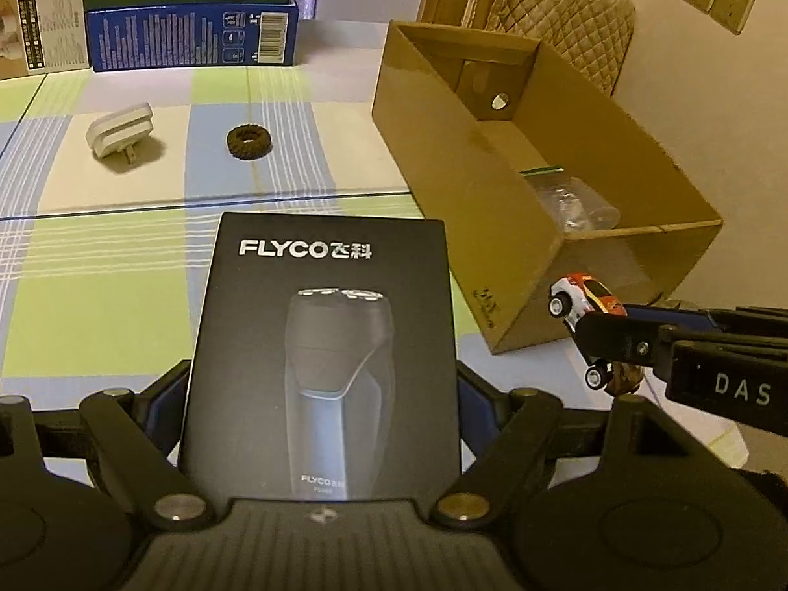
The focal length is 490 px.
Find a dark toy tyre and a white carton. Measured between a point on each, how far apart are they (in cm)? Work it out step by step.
Dark toy tyre: at (249, 142), depth ≈ 48.6 cm
White carton: at (25, 32), depth ≈ 50.9 cm
Difference in the image plane ≈ 36.8 cm
Depth difference = 50.9 - 48.6 = 2.3 cm
Total distance = sqrt(difference in the image plane^2 + depth difference^2) = sqrt(36.8^2 + 2.3^2) = 36.9 cm
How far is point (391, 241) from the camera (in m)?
0.156
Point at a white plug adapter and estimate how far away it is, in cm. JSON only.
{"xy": [121, 139], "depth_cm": 42.5}
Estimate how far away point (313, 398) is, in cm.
12.8
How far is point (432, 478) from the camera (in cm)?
11.7
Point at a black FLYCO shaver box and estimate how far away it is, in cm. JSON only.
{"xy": [324, 353], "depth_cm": 13.5}
